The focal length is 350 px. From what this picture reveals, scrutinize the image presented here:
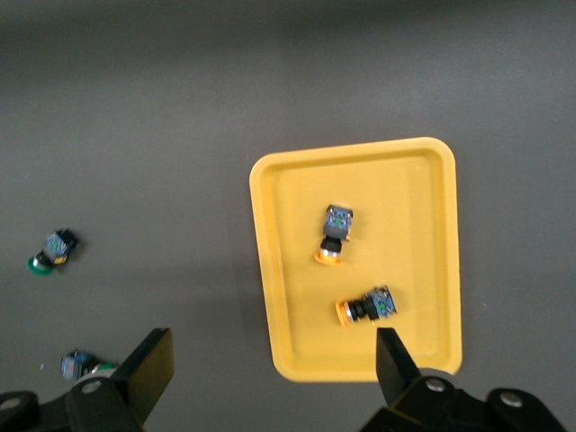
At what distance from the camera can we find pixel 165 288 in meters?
0.560

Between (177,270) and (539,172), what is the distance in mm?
530

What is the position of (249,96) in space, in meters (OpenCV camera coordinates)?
(-0.057, -0.170, 0.489)

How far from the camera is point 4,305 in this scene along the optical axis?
619 mm

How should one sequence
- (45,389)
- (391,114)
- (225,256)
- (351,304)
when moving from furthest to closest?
(45,389) → (225,256) → (351,304) → (391,114)

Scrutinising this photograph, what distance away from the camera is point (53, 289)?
0.596 metres

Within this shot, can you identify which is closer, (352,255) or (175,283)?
(352,255)

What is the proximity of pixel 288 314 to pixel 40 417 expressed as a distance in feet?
1.464

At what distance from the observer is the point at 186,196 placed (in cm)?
52.9

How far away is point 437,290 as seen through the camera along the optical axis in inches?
19.17

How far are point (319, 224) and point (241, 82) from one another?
228 mm

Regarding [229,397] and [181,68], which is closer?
[181,68]

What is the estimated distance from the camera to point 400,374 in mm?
114

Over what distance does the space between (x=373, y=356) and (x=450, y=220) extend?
0.233 m

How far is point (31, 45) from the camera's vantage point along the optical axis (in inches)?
20.88

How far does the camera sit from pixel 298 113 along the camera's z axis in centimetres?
48.2

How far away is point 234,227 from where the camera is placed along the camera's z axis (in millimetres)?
524

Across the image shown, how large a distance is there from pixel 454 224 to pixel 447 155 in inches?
3.51

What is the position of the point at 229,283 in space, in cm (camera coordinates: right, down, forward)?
(-9.5, 10.2, 54.0)

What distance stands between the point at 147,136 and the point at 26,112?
21.1cm

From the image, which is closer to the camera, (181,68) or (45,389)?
(181,68)

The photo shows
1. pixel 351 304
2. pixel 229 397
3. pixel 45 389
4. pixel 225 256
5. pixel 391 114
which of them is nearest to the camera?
pixel 391 114

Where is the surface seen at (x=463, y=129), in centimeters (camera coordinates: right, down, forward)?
(22.6, -11.5, 45.1)
